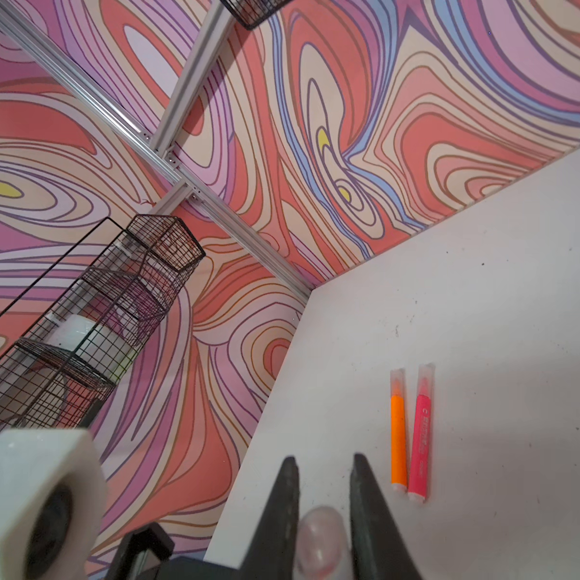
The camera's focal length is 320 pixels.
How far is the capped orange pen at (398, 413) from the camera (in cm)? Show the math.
True size ≈ 12.8 cm
Opposite edges: (398, 369), (399, 485)
Size in pixels = √((399 − 398)² + (485 − 369)²) = 116 px
Distance = focal length × true size / size in pixels = 320 × 12.8 / 116 = 35.3 cm
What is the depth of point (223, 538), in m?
0.488
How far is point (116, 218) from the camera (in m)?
0.639
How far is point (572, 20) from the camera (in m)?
0.380
